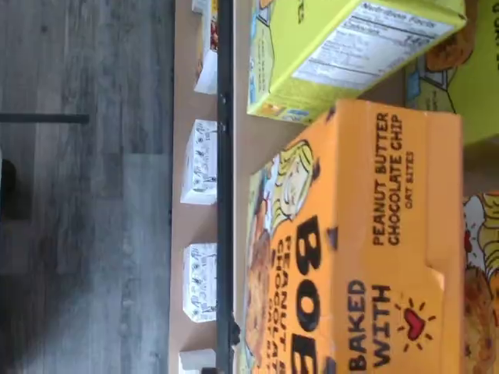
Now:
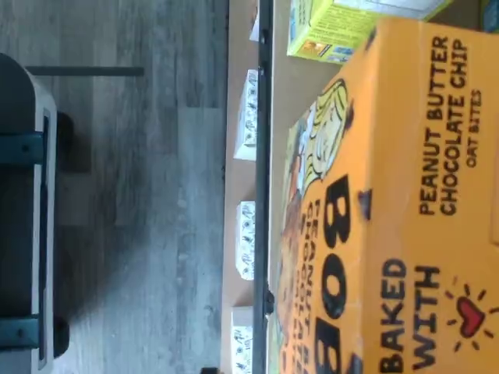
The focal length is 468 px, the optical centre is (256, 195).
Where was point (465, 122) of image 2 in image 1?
[402, 175]
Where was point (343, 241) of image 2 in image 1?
[315, 268]
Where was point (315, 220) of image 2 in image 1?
[286, 254]
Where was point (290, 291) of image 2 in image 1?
[261, 317]
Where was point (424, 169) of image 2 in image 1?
[375, 210]
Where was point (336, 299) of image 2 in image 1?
[311, 315]
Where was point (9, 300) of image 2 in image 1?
out of view
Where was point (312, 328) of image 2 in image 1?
[288, 344]
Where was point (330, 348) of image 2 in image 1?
[306, 357]
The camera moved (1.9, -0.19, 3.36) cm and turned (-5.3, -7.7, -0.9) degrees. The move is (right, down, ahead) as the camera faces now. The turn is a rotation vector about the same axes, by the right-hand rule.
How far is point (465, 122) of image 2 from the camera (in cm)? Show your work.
Match in image 1: (402, 175)
Lens distortion: small
With the camera's turn undone = (402, 175) rotated by (5.3, 7.7, 0.9) degrees = (477, 132)
Parallax in x = 477 − 465 = 12 px
Pixels from centre = 477 − 256 = 221 px
Depth = (focal length × move right − pixels from centre × move ahead) ÷ parallax = (468 × 1.9 − 221 × 3.36) ÷ 12 = (889.2 − 742.56) ÷ 12 = 146.64 ÷ 12 = 12.2 cm
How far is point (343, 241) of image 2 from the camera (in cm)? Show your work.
Match in image 1: (315, 268)
Lens distortion: small
With the camera's turn undone = (315, 268) rotated by (5.3, 7.7, 0.9) degrees = (379, 227)
Parallax in x = 379 − 343 = 36 px
Pixels from centre = 379 − 256 = 123 px
Depth = (focal length × move right − pixels from centre × move ahead) ÷ parallax = (468 × 1.9 − 123 × 3.36) ÷ 36 = (889.2 − 413.28) ÷ 36 = 475.92 ÷ 36 = 13.2 cm
